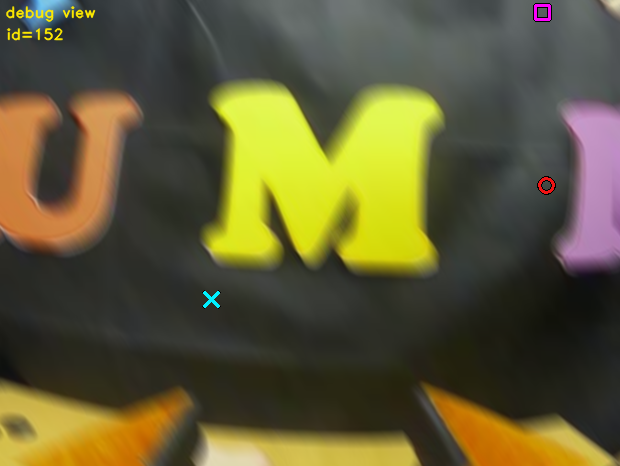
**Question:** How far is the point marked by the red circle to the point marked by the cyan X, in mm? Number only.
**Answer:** 541

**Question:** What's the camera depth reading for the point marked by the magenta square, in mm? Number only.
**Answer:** 584

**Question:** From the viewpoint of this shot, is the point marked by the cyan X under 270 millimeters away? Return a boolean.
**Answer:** False

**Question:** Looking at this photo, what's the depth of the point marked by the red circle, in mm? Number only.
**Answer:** 596

